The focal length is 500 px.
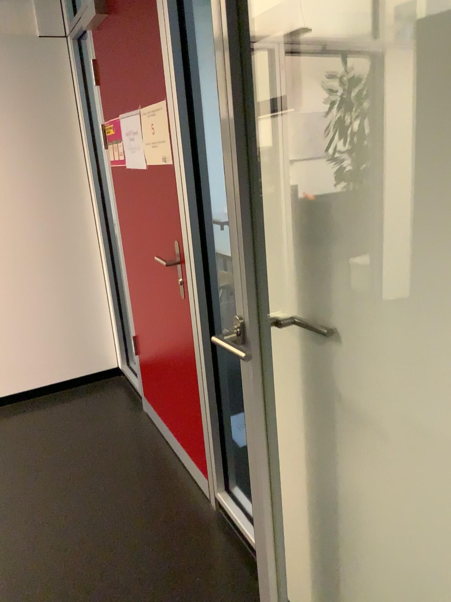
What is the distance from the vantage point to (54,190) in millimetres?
3021

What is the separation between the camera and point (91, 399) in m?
3.18

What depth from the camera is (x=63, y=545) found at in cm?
196

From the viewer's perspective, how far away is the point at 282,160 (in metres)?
1.15

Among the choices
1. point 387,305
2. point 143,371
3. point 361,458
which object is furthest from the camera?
point 143,371

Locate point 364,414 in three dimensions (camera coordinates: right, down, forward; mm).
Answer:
(290, 248, 1040)

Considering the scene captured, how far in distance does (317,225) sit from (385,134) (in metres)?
0.27

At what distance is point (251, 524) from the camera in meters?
1.61

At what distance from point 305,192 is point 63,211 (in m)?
2.33

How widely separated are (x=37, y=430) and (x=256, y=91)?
2.42 meters

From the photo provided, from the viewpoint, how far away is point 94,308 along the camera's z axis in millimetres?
3293

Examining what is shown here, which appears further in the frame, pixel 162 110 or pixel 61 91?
pixel 61 91

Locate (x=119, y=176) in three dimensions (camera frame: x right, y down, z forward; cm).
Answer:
(-51, -57, 242)

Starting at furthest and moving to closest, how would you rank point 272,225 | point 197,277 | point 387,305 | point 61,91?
point 61,91 → point 197,277 → point 272,225 → point 387,305

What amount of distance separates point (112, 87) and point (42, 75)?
923 millimetres

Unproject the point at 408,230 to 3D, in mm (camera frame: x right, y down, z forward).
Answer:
(307, -106, 834)

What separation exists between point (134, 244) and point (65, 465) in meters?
1.15

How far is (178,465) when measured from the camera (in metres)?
2.40

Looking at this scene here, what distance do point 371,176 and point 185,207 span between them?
97cm

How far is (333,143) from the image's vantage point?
96cm

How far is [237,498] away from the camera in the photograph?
196 centimetres

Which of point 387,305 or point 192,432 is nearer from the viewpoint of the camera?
point 387,305
